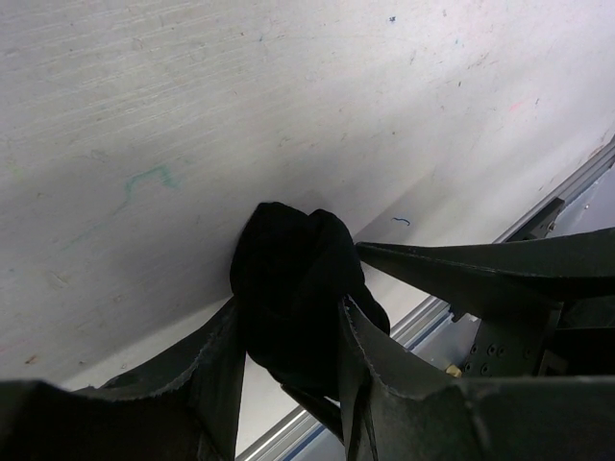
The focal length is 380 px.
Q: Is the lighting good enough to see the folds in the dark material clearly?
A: Not really, since the dark material is so underexposed that only a few of its folds show.
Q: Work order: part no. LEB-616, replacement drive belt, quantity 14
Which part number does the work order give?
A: The work order gives part number LEB-616.
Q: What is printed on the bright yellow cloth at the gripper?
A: The cloth at the gripper is black or very dark, not bright yellow, and no print can be seen on it.
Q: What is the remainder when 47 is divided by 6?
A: The remainder is 5.
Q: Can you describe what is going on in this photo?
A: A dark gripper is reaching over a pale, marked surface, with a bunched piece of black fabric at its fingers. A metal rail runs diagonally along the edge of the surface on the right.
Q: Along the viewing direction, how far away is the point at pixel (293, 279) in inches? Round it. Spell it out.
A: Six inches
